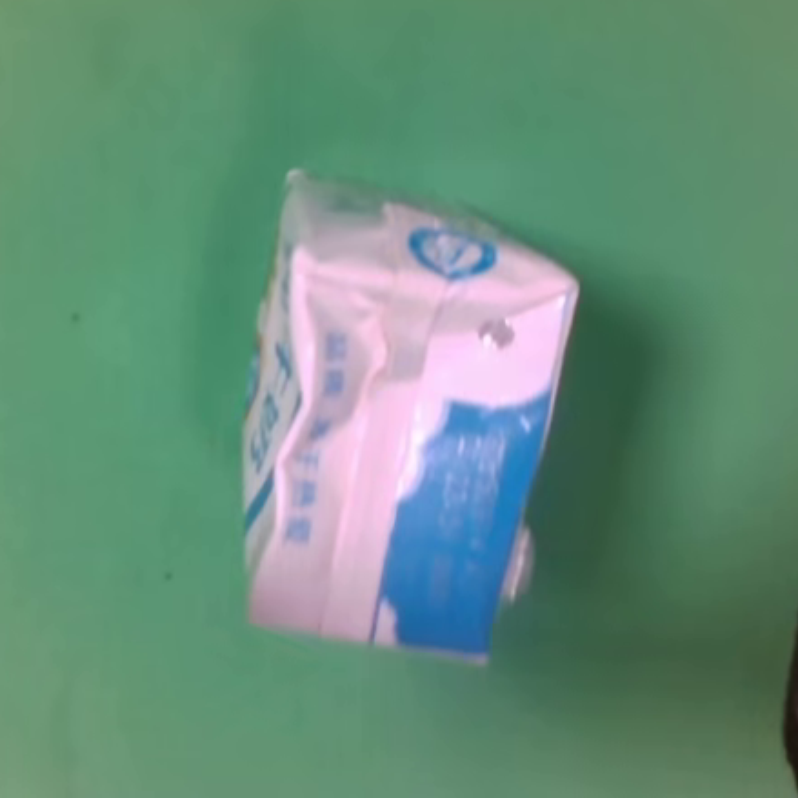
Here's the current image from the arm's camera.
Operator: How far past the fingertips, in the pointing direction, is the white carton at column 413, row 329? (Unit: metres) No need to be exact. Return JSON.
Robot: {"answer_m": 0.06}
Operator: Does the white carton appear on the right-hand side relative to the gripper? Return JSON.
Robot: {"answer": true}
